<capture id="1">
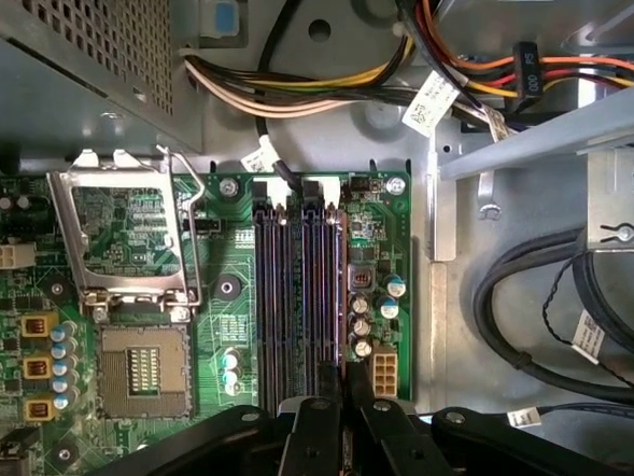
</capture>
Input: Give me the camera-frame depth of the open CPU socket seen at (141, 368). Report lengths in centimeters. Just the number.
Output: 18.5
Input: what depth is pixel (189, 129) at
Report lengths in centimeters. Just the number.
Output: 17.1
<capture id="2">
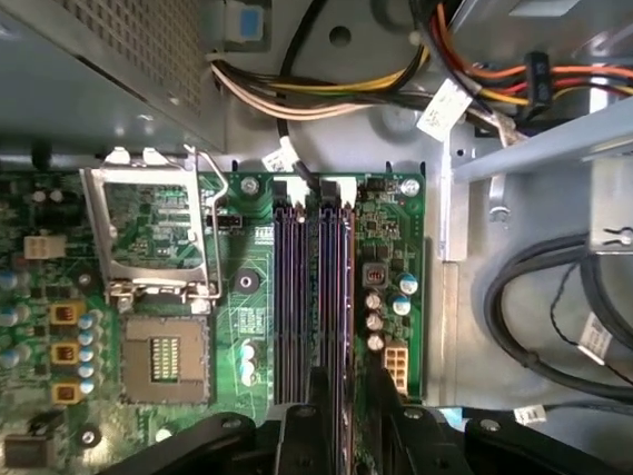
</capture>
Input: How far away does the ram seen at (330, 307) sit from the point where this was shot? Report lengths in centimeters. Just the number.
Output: 19.4
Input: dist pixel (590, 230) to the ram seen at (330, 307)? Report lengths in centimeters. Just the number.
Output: 10.5
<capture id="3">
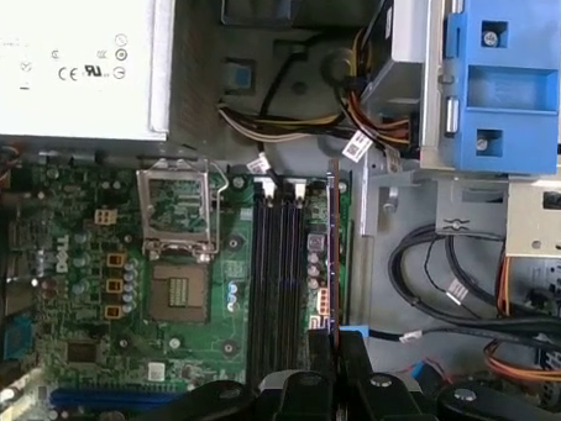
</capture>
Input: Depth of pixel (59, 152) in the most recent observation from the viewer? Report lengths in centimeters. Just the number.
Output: 35.8
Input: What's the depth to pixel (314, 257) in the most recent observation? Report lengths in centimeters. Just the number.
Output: 33.5
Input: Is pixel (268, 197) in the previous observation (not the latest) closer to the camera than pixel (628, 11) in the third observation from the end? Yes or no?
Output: no
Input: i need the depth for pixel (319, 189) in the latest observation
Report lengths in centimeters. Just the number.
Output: 34.4
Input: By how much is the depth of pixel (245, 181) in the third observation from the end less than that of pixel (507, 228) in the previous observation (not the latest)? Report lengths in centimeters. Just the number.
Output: 2.8
